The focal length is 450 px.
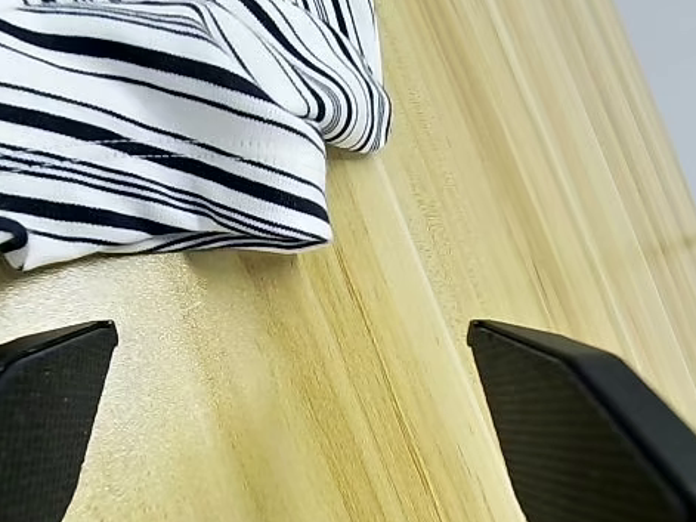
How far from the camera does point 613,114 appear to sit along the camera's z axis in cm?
54.1

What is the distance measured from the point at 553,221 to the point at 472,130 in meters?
0.094

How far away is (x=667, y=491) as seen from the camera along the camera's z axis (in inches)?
1.99

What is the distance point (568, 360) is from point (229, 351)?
10.0 centimetres

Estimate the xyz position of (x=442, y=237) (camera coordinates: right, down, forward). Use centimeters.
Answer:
(4.7, -1.1, 23.7)

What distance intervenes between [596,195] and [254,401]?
377 mm

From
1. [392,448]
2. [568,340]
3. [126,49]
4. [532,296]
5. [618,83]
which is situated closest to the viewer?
[568,340]

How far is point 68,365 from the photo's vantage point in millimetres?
74

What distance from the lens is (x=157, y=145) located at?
12.7 cm

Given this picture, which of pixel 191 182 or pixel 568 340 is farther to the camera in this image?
pixel 191 182

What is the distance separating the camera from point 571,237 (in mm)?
349

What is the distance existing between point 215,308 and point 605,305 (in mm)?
316

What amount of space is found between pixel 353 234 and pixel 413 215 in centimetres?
4.5

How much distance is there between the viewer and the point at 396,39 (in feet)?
0.881

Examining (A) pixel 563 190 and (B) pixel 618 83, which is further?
(B) pixel 618 83

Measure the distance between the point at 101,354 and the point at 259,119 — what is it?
8.3 cm

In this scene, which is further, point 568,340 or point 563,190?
point 563,190

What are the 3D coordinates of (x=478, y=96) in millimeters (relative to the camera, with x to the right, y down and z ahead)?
(84, -107, 319)

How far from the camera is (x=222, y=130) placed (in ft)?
0.437

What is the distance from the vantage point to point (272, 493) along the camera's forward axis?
13.3cm

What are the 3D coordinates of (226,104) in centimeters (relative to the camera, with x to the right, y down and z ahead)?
(-3.6, -4.6, 13.3)

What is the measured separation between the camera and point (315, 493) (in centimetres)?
14.4

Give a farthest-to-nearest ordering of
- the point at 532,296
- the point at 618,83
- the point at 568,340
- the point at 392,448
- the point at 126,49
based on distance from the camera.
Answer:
the point at 618,83 > the point at 532,296 > the point at 392,448 > the point at 126,49 > the point at 568,340
